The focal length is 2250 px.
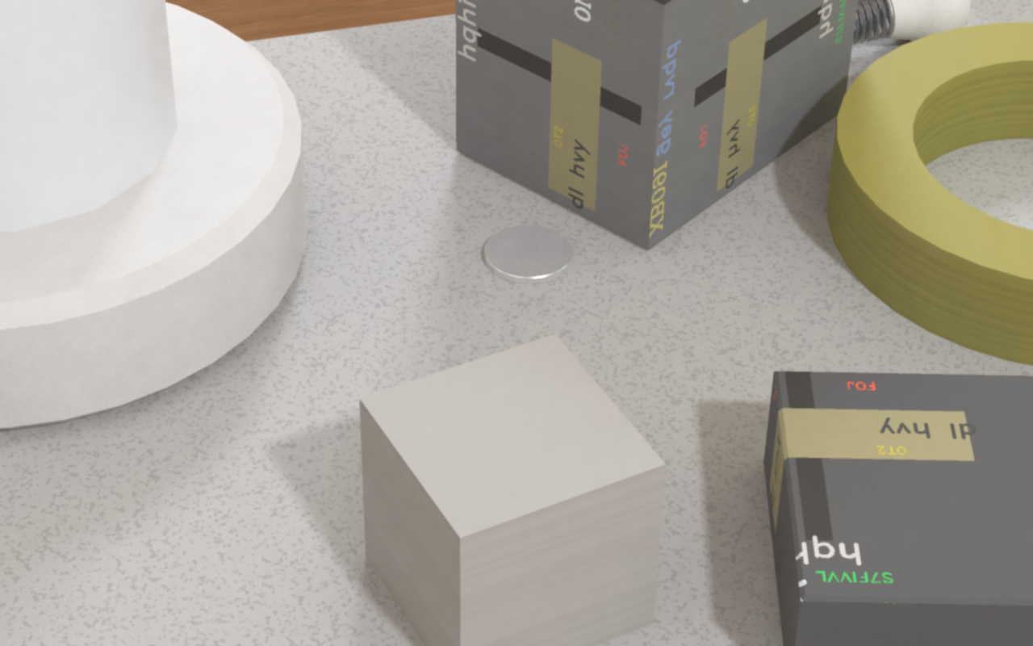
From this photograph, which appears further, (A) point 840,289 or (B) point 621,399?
(A) point 840,289

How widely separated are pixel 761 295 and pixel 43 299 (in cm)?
16.9

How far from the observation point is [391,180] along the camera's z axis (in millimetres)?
566

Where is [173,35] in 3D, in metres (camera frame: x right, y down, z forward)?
(-0.084, -0.071, 0.552)

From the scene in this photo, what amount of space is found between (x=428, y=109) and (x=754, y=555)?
0.588 feet

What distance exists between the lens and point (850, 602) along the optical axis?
1.370ft

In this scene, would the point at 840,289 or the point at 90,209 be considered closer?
the point at 90,209

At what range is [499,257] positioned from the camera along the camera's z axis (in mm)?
538

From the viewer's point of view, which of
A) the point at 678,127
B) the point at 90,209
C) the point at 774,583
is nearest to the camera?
the point at 774,583

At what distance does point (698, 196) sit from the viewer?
551 millimetres

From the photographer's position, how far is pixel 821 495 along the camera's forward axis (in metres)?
0.439

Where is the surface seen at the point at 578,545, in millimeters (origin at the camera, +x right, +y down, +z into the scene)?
(12, 42, 423)

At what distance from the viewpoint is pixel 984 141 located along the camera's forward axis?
0.583 metres

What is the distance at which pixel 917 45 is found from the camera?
1.882 ft

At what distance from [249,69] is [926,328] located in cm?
17.2

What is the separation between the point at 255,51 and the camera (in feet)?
1.807

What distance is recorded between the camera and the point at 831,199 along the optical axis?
549 millimetres

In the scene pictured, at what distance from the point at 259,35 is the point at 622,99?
143.6cm

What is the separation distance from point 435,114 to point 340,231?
56 mm

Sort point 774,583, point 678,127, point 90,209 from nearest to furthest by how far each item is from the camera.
1. point 774,583
2. point 90,209
3. point 678,127

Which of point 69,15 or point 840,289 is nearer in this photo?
point 69,15

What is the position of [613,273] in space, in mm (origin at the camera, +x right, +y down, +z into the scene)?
(23, -12, 537)

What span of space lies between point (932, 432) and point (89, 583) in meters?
0.173
